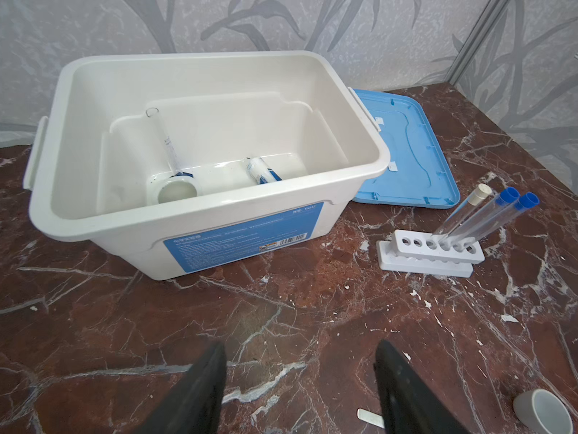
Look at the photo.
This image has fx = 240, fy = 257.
Q: Given 100 centimetres, is the spot at <370, 65> nearer the camera than that?
A: yes
Q: What's the as-the-crow-flies distance from the spot at <233, 222> to the spot at <439, 133>? Give it in cm.
A: 58.9
Q: The spot at <521, 283> further away than the spot at <132, 255>?
A: yes
Q: From where the camera sits, does the spot at <79, 262> lie nearer than the spot at <46, 163>?
A: no
Q: What distance separates the spot at <233, 222> from the camera? Give it in cm.
A: 26.3
Q: Find the distance between the spot at <439, 133> and the camera. Give it in cm.
A: 59.5
Q: Report the point-to-point distance between the spot at <79, 262> and the spot at <370, 65>. Give it in cm.
A: 72.4
